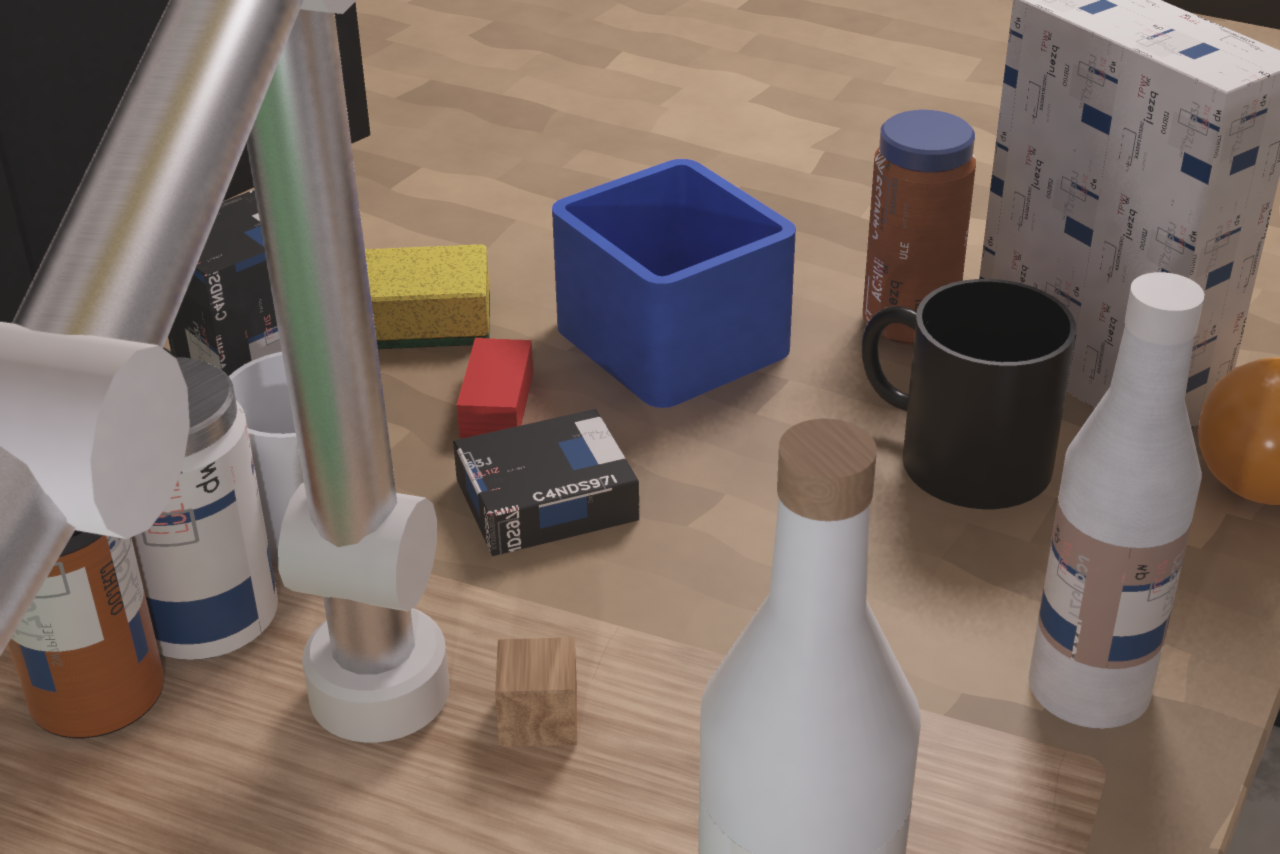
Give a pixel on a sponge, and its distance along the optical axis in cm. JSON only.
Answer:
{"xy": [429, 295], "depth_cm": 110.4}

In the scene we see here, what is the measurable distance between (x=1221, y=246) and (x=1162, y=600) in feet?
0.813

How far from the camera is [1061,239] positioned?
3.395 feet

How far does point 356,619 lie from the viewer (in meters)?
0.820

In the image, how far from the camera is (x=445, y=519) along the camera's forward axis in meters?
0.988

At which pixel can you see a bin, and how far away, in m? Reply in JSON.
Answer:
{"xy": [685, 309], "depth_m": 1.036}

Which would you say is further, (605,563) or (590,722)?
(605,563)

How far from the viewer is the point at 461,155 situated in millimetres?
1333

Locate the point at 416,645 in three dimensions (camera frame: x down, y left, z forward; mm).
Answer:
(106, 108, 857)

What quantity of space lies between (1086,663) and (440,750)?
31.0 centimetres

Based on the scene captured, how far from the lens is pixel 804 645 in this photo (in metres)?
0.569

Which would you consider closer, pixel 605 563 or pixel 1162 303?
pixel 1162 303

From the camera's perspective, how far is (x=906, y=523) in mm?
981

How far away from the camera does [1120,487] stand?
77.3cm

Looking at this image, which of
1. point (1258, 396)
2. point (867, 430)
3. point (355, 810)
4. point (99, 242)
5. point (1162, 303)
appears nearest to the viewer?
point (99, 242)

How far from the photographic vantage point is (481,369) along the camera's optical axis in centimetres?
106.4

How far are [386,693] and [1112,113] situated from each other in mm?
499

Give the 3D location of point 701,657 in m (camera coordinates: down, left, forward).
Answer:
(0.117, -0.031, 0.898)

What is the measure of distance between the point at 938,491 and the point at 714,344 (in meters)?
0.166
